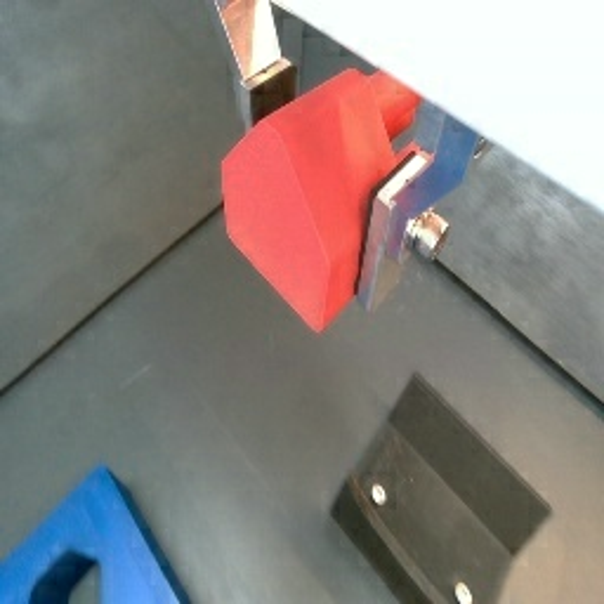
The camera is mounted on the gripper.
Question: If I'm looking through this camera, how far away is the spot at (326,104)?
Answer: ~125 mm

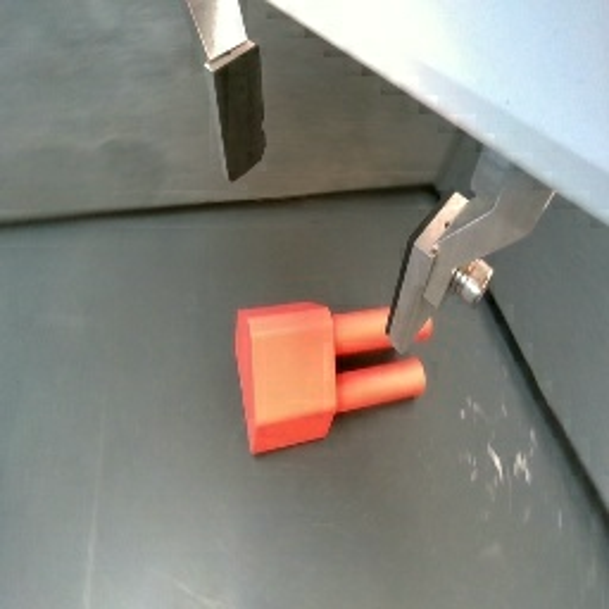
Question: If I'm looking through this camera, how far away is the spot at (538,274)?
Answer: ~238 mm

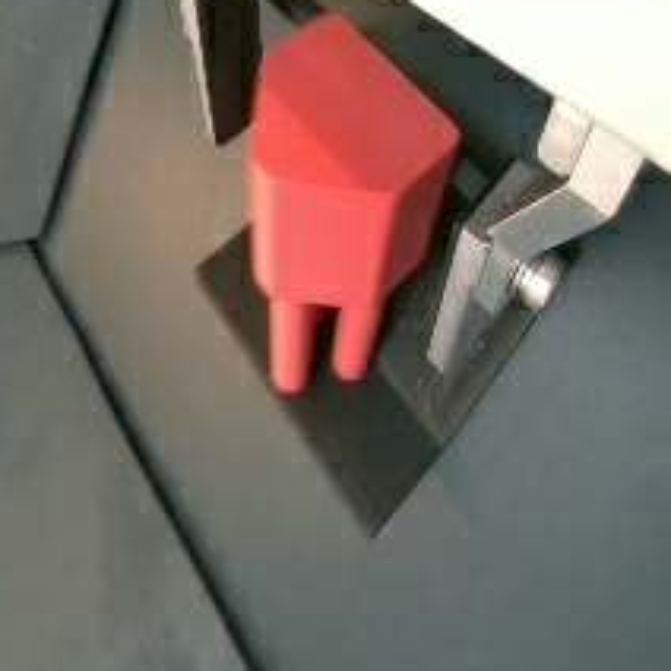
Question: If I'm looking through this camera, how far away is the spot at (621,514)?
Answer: ~182 mm

